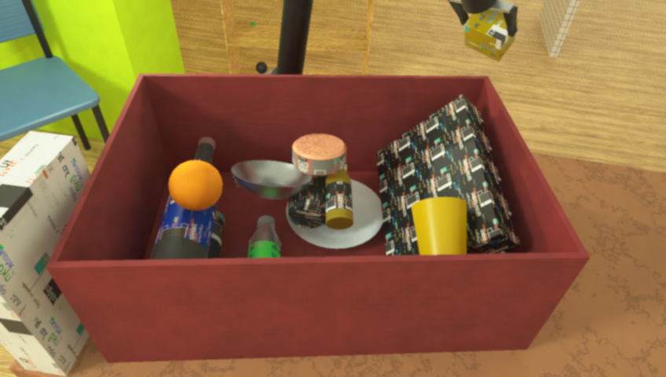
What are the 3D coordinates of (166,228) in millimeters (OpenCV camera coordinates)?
(-236, 57, 655)

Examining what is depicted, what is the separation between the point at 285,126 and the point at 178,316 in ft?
1.35

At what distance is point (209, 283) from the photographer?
52.7 cm

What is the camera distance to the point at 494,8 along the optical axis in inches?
32.09

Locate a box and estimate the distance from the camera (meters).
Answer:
(445, 170), 0.719 meters

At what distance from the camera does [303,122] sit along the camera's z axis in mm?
856

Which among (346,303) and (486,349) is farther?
(486,349)

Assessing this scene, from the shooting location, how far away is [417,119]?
0.87m

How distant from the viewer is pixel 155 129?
0.83 m

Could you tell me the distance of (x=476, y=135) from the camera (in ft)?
2.35

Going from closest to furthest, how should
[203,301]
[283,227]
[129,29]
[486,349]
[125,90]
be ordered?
[203,301], [486,349], [283,227], [129,29], [125,90]

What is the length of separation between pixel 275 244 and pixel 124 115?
0.985ft

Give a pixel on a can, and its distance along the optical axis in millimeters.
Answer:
(319, 155), 698 millimeters

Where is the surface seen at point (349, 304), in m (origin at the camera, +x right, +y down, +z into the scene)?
(0.021, 0.143, 0.572)

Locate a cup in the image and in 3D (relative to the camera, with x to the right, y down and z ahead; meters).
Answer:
[440,225], at (0.141, 0.049, 0.606)

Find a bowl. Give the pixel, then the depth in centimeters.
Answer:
[270,177], 77.9 centimeters

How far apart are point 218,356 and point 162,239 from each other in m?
0.18

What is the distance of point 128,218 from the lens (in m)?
0.70

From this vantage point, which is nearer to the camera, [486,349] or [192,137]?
[486,349]

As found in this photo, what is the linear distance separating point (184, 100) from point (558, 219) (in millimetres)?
620

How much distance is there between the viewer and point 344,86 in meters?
0.81
